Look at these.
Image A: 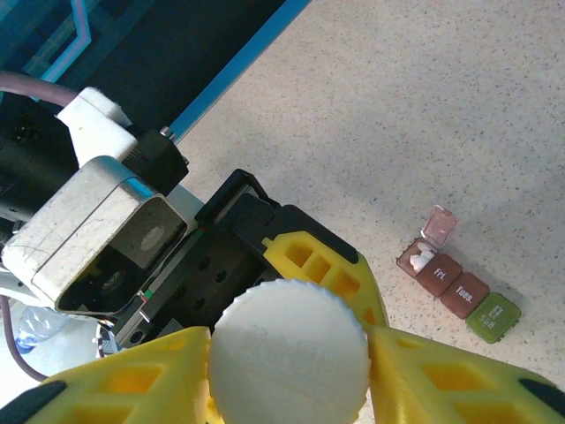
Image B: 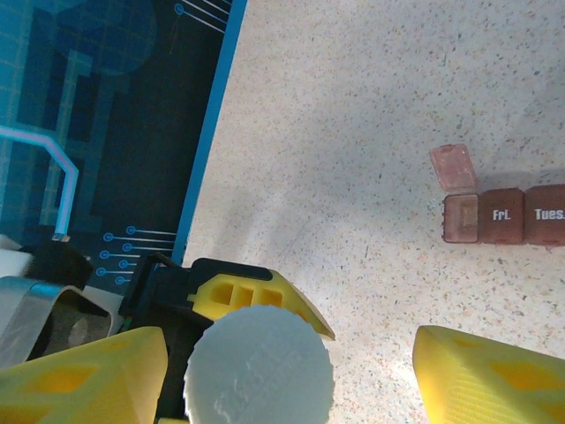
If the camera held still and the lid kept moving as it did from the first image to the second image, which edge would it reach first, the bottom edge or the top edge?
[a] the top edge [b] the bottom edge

[a] the top edge

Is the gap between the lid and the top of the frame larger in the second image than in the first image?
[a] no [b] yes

[a] no

